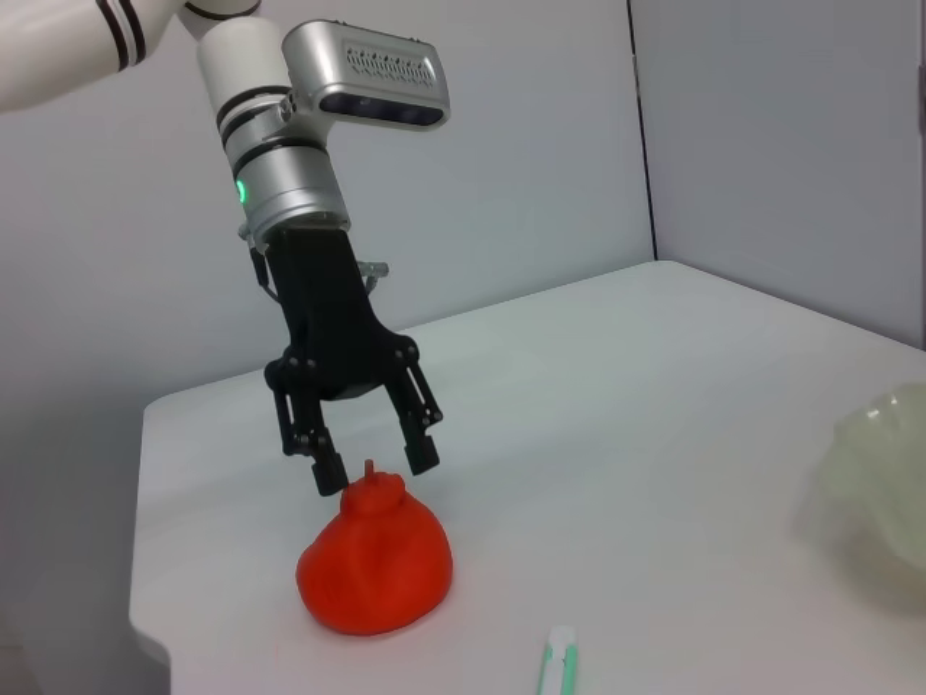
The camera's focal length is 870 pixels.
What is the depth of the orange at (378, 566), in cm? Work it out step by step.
Real span ≈ 7.9 cm
Opposite edges: (336, 631), (421, 503)
Span in the image = √((421 − 336)² + (631 − 503)²) = 154 px
Distance = focal length × real span ÷ span in the image = 870 × 7.9 ÷ 154 = 44.6 cm
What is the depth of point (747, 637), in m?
0.42
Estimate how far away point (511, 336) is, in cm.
86.4
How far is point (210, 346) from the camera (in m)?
0.89
